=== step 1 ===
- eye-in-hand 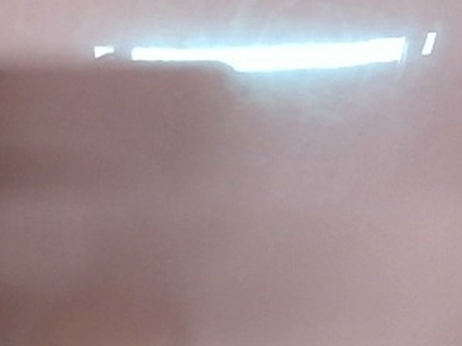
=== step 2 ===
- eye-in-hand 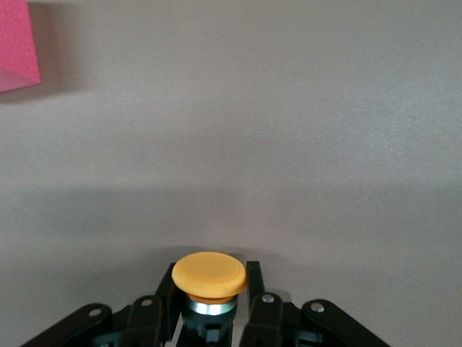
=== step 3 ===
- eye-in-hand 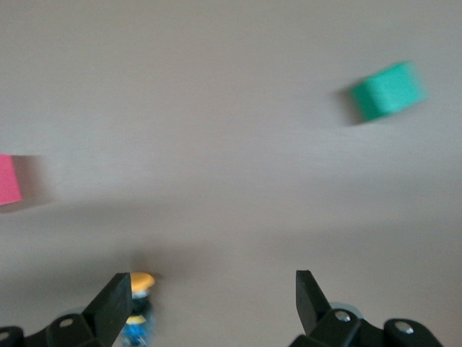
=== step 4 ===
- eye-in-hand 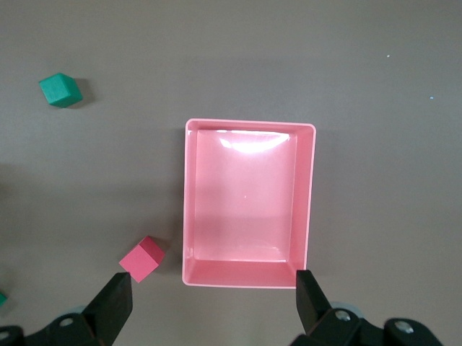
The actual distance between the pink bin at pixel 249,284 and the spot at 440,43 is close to 65 centimeters.
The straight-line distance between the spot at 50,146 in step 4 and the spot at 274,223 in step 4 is 52 centimeters.
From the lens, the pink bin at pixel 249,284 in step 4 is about 55 centimeters away.
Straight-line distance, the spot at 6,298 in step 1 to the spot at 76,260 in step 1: 2 centimeters.
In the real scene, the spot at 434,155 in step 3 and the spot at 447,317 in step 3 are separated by 22 centimeters, point to point.
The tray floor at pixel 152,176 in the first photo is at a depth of 16 centimeters.
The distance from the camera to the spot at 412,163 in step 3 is 37 centimeters.
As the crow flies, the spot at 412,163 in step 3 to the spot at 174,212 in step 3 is 32 centimeters.
